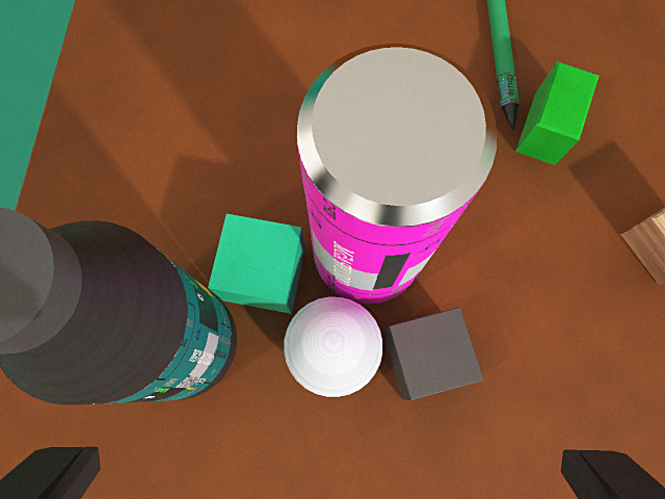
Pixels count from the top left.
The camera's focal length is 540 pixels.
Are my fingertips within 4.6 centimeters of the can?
No.

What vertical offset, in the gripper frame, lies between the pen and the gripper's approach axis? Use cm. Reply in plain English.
From the hand camera's perspective, the pen is offset from the gripper centerline by 8.1 centimeters up.

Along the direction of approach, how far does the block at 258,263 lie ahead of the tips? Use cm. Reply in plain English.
Along the gripper's pointing direction, the block at 258,263 lies ahead of the fingertips by 15.0 centimeters.

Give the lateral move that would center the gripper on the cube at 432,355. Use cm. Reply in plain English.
The off-center distance of the cube at 432,355 from the gripper centerline is 4.2 centimeters to the right.

